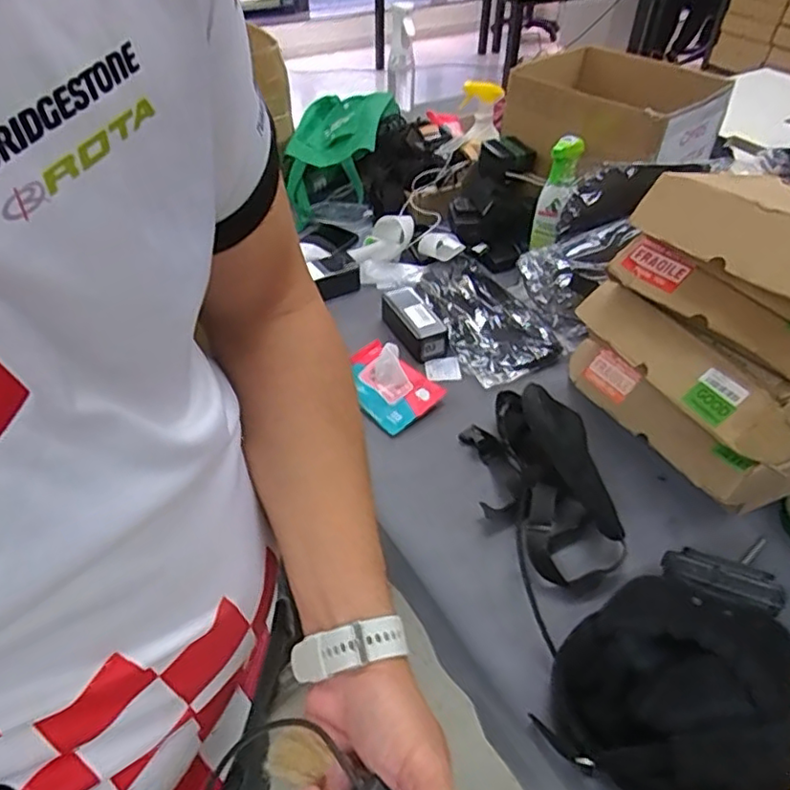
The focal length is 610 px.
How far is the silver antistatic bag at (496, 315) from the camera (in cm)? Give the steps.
Edges: (451, 261), (525, 376)
Actual span ≈ 21.5 cm
Span in pixels = √((525 − 451)² + (376 − 261)²) = 137 px
Distance = focal length × actual span / span in pixels = 610 × 21.5 / 137 = 95.7 cm
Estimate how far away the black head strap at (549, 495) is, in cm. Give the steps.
Edges: (503, 390), (579, 589)
Actual span ≈ 24.7 cm
Span in pixels = √((579 − 503)² + (589 − 390)²) = 213 px
Distance = focal length × actual span / span in pixels = 610 × 24.7 / 213 = 70.7 cm
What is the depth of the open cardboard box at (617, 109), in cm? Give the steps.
Edges: (503, 111), (731, 96)
Actual span ≈ 39.4 cm
Span in pixels = √((731 − 503)² + (111 − 96)²) = 228 px
Distance = focal length × actual span / span in pixels = 610 × 39.4 / 228 = 105.4 cm
